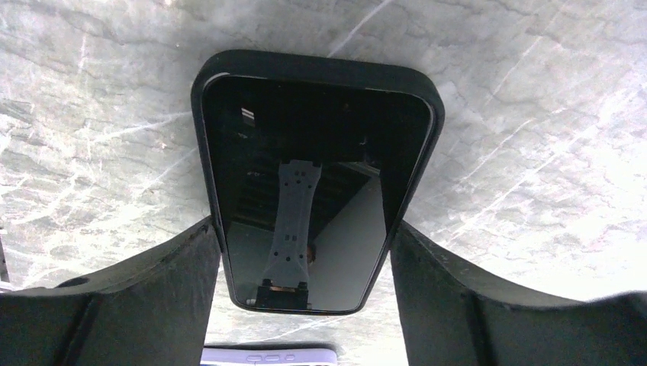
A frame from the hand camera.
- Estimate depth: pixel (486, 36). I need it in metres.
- 0.092m
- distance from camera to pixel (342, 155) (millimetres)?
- 113mm
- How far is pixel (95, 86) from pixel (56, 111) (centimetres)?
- 2.0cm
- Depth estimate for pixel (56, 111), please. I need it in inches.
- 4.3in
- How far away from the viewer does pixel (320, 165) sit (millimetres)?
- 116mm
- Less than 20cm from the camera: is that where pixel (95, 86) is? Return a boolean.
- True
